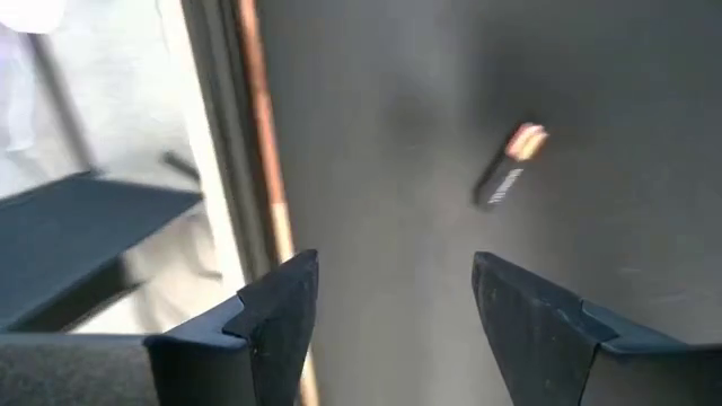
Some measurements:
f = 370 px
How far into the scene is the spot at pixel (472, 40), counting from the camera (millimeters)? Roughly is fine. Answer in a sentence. The camera is separated from the spot at pixel (472, 40) by 156 mm.
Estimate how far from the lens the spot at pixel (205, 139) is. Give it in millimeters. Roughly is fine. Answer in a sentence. The estimated depth of the spot at pixel (205, 139) from the camera is 199 mm.
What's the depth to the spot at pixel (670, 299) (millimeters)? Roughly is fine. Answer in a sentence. From where the picture was taken, the spot at pixel (670, 299) is about 173 mm away.
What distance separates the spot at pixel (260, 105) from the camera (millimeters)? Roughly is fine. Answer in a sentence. In camera coordinates, the spot at pixel (260, 105) has a depth of 193 mm.
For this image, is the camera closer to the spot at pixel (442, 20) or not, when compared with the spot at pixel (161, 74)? Yes.
